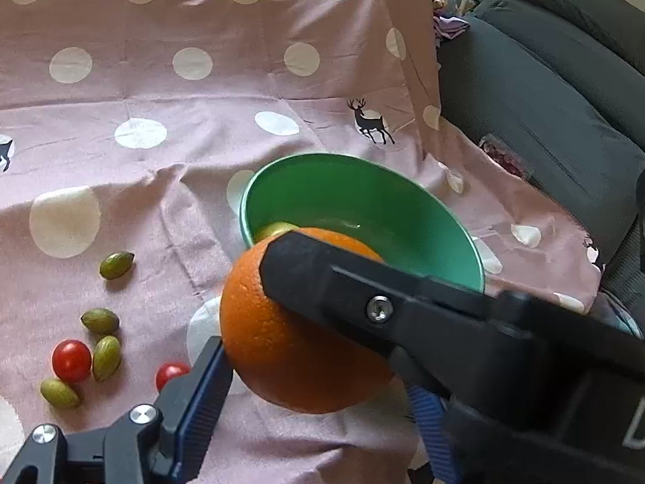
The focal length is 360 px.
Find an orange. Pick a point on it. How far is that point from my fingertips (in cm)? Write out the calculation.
Where the fingertips would meet: at (322, 347), depth: about 13.1 cm
Orange: at (290, 332), depth: about 8.9 cm
Forward = object depth - fingertip depth = 8.9 - 13.1 = -4.2 cm
Right of the fingertips: about -0.8 cm
Down from the fingertips: about -1.5 cm
Straight-line distance = sqrt(forward^2 + right^2 + down^2) = sqrt((-4.2)^2 + (-0.8)^2 + (-1.5)^2) = 4.5 cm
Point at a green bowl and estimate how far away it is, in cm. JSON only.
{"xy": [415, 245], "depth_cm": 35.9}
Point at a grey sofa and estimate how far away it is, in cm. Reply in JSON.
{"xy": [557, 103], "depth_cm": 64.5}
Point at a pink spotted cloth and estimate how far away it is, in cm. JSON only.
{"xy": [145, 92], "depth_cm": 43.4}
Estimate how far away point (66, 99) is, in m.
0.357
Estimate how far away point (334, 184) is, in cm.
34.8
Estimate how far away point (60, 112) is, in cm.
34.5
